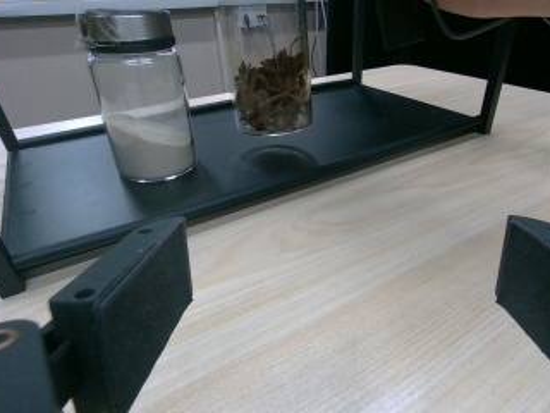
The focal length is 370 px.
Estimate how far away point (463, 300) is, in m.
0.178
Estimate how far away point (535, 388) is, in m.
0.140
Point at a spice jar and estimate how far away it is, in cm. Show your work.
Position in the image: (128, 38)
Edge pixels: (101, 101), (183, 82)
Span in the image = √((183 − 101)² + (101 − 82)²) = 84 px
Real span ≈ 5.3 cm
Distance from the camera = focal length × real span / span in the image = 370 × 5.3 / 84 = 23.3 cm
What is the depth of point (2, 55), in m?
1.207
